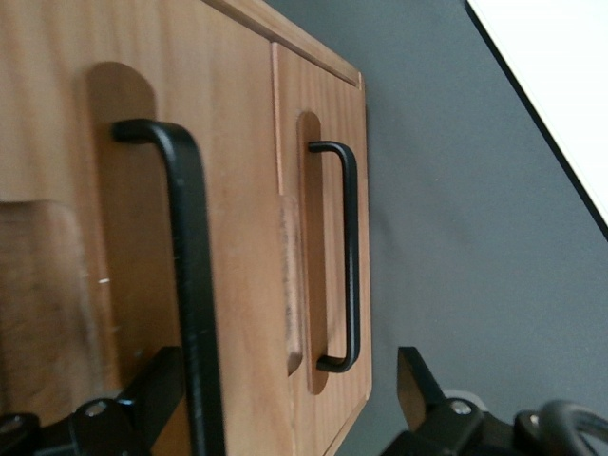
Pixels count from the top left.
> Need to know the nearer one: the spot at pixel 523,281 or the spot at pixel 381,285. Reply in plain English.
It's the spot at pixel 523,281.
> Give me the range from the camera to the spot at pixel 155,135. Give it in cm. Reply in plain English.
About 11.8 centimeters.
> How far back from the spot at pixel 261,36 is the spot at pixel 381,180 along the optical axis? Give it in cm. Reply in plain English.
That's about 16.8 centimeters.
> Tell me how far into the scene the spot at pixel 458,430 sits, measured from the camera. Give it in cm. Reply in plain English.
That's 8.6 centimeters.
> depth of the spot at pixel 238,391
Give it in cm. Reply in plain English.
19.5 centimeters from the camera.
